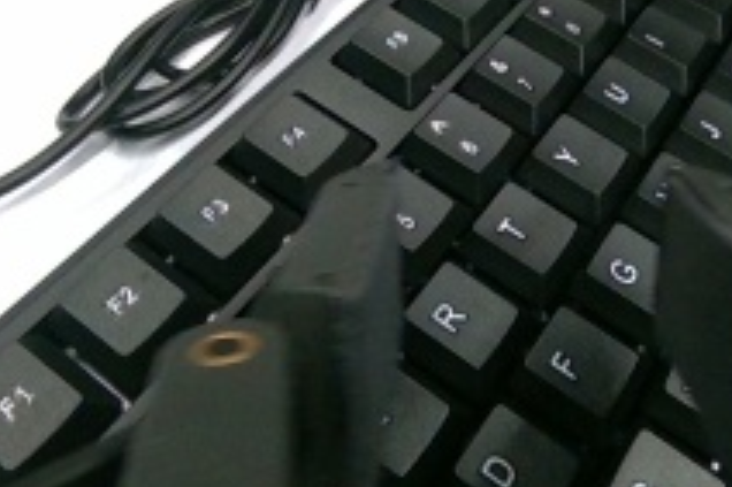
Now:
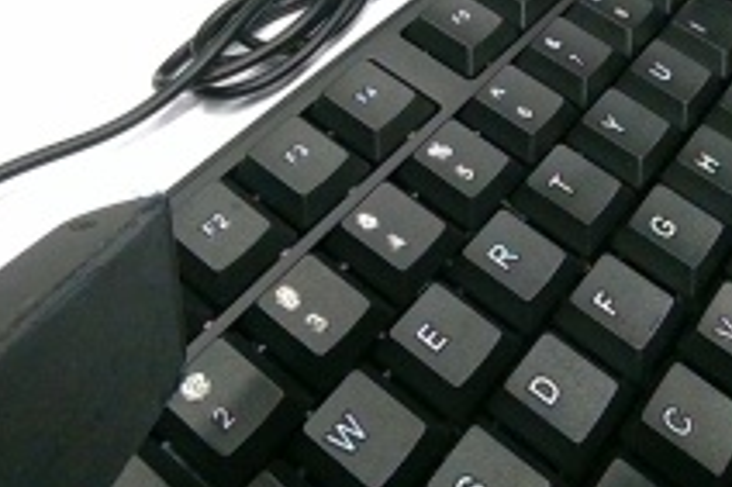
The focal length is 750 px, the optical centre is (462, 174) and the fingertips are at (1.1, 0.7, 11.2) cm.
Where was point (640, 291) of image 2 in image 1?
[601, 348]
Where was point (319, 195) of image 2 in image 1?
[242, 256]
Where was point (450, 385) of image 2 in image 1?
[394, 475]
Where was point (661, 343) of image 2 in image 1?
[625, 407]
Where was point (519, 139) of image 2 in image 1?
[465, 179]
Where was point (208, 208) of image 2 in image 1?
[114, 281]
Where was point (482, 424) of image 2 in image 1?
out of view
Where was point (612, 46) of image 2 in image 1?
[564, 66]
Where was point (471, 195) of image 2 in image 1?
[412, 247]
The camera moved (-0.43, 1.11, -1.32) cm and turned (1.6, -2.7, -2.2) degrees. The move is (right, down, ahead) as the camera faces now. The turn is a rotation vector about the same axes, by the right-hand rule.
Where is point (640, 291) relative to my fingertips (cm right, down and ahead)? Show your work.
In image 1: (601, 348)
Lens distortion: small
Without the rotation = (601, 348) rotated by (-1.6, 2.7, 2.2) degrees = (632, 378)
Disparity in y = 378 - 291 = 87 px
Pixels from centre = 378 - 174 = 204 px
Depth = (focal length * move down - pixels from centre * move ahead) / disparity = (750 * 1.11 - 204 * (-1.32)) / 87 = (832.5 - (-269.28)) / 87 = 1101.78 / 87 = 12.7 cm
Right of the camera = (x - centre x) * depth / focal length = (640 - 462) * 12.7 / 750 = 3.0 cm
Down from the camera = (y - centre y) * depth / focal length = (291 - 174) * 12.7 / 750 = 2.0 cm
From the fingertips = (right, down, depth) - fingertips = (3.0, 2.0, 12.7) - (1.1, 0.7, 11.2) = (1.9, 1.3, 1.5) cm
Between the fingers? maybe
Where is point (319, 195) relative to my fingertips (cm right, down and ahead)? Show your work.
In image 1: (242, 256)
Lens distortion: small
Without the rotation = (242, 256) rotated by (-1.6, 2.7, 2.2) degrees = (276, 268)
Disparity in y = 268 - 195 = 73 px
Pixels from centre = 268 - 174 = 94 px
Depth = (focal length * move down - pixels from centre * move ahead) / disparity = (750 * 1.11 - 94 * (-1.32)) / 73 = (832.5 - (-124.08)) / 73 = 956.58 / 73 = 13.1 cm
Right of the camera = (x - centre x) * depth / focal length = (319 - 462) * 13.1 / 750 = -2.5 cm
Down from the camera = (y - centre y) * depth / focal length = (195 - 174) * 13.1 / 750 = 0.4 cm
From the fingertips = (right, down, depth) - fingertips = (-2.5, 0.4, 13.1) - (1.1, 0.7, 11.2) = (-3.6, -0.3, 1.9) cm
Between the fingers? no
